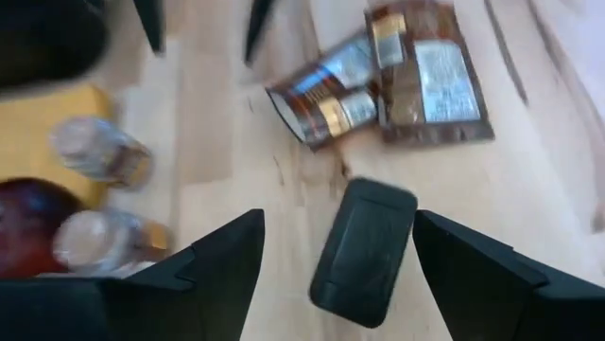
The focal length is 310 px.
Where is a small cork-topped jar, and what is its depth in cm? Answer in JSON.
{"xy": [99, 152], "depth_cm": 20.5}
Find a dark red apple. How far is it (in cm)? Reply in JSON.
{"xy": [39, 204], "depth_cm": 18.5}
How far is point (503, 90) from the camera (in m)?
0.24
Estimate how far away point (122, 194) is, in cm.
24.9
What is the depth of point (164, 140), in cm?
26.4
